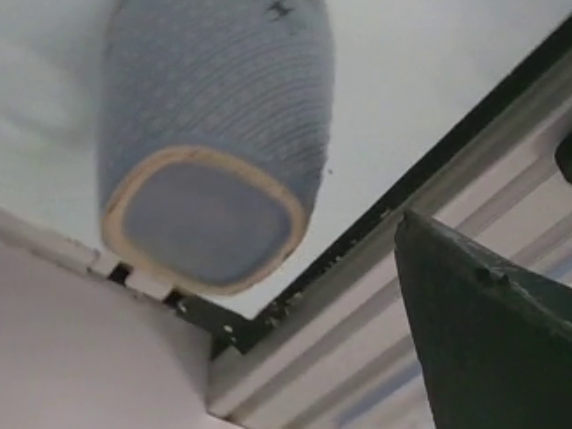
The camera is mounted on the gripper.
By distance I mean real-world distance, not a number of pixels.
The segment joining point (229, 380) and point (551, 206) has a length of 18.0cm.
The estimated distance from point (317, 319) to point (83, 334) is 11.8cm.
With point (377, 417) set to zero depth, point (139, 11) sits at -19.7cm.
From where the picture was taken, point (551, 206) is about 27.2cm away.
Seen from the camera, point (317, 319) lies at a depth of 31.8cm.
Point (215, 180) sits 14.7cm from the camera.
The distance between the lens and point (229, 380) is 36.2cm.
